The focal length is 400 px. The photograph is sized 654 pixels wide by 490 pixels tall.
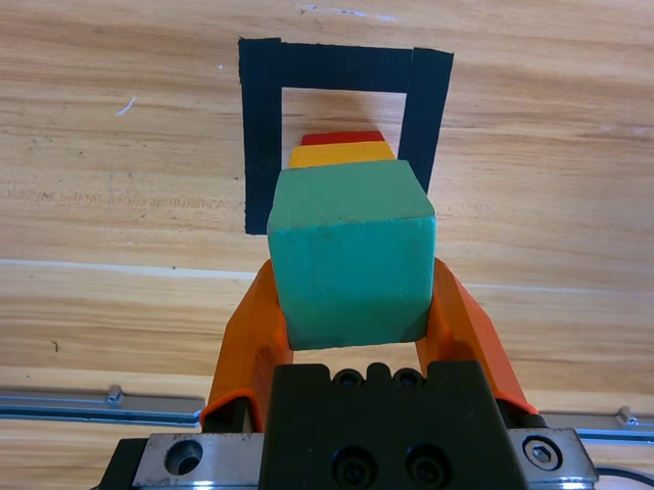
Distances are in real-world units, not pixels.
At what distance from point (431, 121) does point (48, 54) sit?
0.191 metres

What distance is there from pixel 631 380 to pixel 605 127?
0.656 ft

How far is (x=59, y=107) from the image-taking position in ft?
0.667

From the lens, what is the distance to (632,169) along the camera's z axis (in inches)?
8.57

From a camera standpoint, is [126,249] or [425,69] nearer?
[425,69]

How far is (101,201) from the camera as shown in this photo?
0.228 m

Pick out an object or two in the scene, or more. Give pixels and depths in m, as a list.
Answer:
- green cube (353, 255): 0.100 m

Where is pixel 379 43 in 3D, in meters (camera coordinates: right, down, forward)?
(0.025, -0.097, 0.189)

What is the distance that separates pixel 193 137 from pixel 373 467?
0.625 ft

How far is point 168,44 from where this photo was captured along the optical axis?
0.621 feet

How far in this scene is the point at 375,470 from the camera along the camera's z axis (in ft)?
0.204

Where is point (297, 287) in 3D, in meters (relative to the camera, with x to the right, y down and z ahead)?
(-0.007, 0.010, 0.105)

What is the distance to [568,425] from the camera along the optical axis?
0.304 metres

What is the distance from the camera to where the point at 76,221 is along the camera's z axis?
23.4 cm

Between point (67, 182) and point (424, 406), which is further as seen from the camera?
point (67, 182)

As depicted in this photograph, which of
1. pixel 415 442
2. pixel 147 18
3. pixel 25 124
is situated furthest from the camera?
pixel 25 124

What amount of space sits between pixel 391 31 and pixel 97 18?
13.7 cm

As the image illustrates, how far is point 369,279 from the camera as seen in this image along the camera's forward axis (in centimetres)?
10.4
